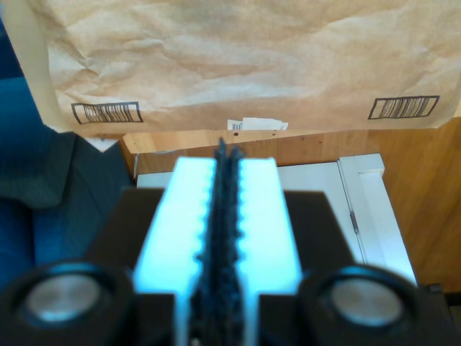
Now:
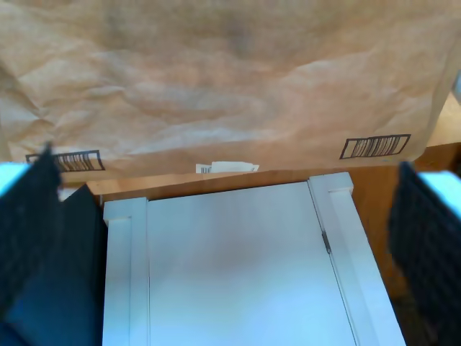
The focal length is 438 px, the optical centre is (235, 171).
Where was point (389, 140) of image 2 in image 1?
[418, 101]
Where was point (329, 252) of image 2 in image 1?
[357, 232]
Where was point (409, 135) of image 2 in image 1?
[438, 97]
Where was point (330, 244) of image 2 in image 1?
[358, 225]
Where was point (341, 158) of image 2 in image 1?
[370, 119]
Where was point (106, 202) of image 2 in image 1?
[138, 176]
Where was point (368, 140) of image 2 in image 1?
[397, 100]
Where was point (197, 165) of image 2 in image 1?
[229, 121]
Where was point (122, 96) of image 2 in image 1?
[161, 49]
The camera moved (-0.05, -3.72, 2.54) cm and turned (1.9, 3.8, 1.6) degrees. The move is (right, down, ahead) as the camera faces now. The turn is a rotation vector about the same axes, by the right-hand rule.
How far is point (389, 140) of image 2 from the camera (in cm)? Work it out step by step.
Match in image 1: (418, 101)
Lens distortion: small
Corrected for the turn = (418, 101) rotated by (-1.9, -3.8, -1.6) degrees = (382, 113)
Parallax in y = 113 - 140 = -27 px
Pixels from centre = 113 - 171 = -58 px
Depth = (focal length * move down - pixels from centre * move ahead) / parallax = (438 * (-3.72) - (-58) * 2.54) / (-27) = (-1629.36 - (-147.32)) / (-27) = -1482.04 / (-27) = 54.9 cm
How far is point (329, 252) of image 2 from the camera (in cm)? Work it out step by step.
Match in image 1: (357, 232)
Lens distortion: small
Corrected for the turn = (357, 232) rotated by (-1.9, -3.8, -1.6) degrees = (329, 243)
Parallax in y = 243 - 252 = -9 px, too small to triangulate
Depth by eye: about 190.5 cm
